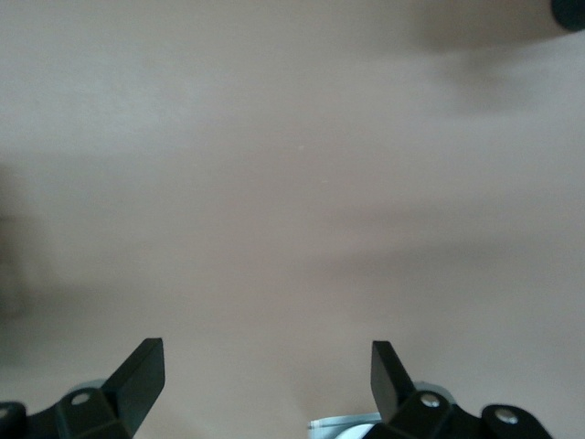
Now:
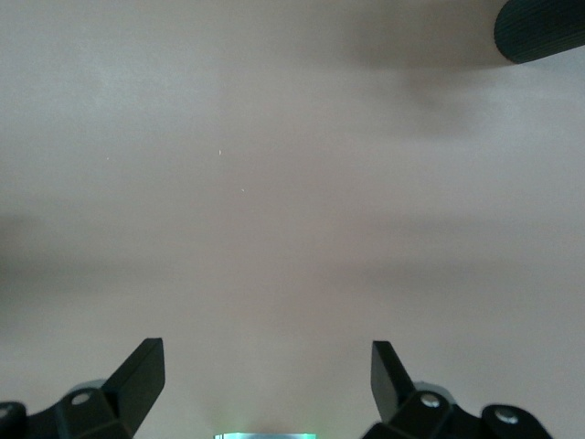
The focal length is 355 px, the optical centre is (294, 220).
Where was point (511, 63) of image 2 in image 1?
[569, 32]
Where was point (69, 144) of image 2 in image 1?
[157, 154]
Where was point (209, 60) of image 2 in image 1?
[286, 61]
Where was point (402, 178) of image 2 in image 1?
[472, 154]
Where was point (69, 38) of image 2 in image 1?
[152, 54]
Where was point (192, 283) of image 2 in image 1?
[281, 275]
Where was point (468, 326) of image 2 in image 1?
[542, 287]
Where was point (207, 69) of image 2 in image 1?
[284, 70]
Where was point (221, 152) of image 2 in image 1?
[302, 147]
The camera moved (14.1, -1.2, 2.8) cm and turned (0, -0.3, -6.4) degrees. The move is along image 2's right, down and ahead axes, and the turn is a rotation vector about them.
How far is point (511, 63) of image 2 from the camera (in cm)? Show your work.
Same point in image 1: (569, 32)
Lens distortion: small
Without the rotation = (569, 32) rotated by (0, 0.3, 6.4) degrees = (591, 63)
Parallax in x = 591 - 511 = 80 px
Pixels from centre = 591 - 294 = 297 px
Depth = (focal length · move right - pixels from centre · move ahead) / parallax = (355 · 14.1 - 297 · 2.8) / 80 = (5005.5 - 831.6) / 80 = 4173.9 / 80 = 52.2 cm
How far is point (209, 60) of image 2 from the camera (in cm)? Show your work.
Same point in image 1: (286, 61)
Lens distortion: small
Without the rotation = (286, 61) rotated by (0, 0.3, 6.4) degrees = (306, 61)
Parallax in x = 306 - 209 = 97 px
Pixels from centre = 306 - 294 = 12 px
Depth = (focal length · move right - pixels from centre · move ahead) / parallax = (355 · 14.1 - 12 · 2.8) / 97 = (5005.5 - 33.6) / 97 = 4971.9 / 97 = 51.3 cm
